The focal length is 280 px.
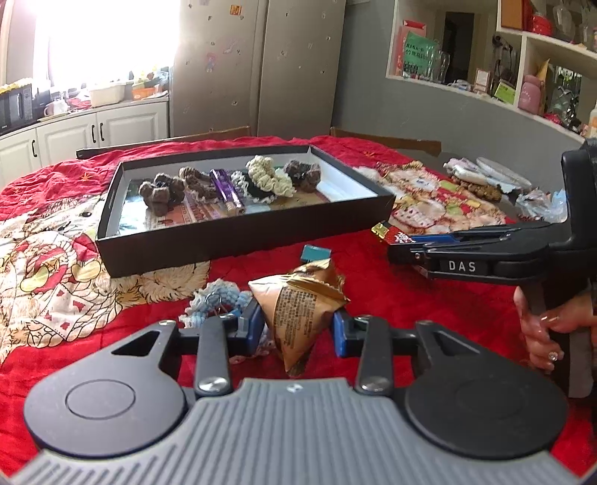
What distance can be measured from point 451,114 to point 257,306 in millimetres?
1180

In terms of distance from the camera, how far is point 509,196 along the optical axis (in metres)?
0.606

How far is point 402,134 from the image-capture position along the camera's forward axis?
121.7 centimetres

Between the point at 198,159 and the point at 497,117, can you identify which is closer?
the point at 198,159

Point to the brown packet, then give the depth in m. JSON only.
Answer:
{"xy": [299, 310], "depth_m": 0.131}

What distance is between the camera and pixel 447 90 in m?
0.927

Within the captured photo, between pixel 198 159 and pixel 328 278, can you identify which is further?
pixel 198 159

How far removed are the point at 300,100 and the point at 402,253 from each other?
55.97 inches

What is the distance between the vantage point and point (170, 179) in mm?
303

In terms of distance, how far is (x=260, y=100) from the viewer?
1.317 metres

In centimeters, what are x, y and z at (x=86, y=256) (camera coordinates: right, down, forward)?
(-21.4, 1.9, 22.3)

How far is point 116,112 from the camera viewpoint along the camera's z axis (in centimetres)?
127.6

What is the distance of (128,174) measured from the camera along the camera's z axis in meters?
0.349

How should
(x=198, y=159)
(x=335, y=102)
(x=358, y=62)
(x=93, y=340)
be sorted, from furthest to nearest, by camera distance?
(x=335, y=102), (x=358, y=62), (x=198, y=159), (x=93, y=340)

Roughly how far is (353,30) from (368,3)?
21.3cm

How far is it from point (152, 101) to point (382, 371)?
1766 mm

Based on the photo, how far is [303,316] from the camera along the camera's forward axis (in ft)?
0.426

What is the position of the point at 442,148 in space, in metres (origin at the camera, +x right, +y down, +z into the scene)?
(0.620, -0.374, 1.016)
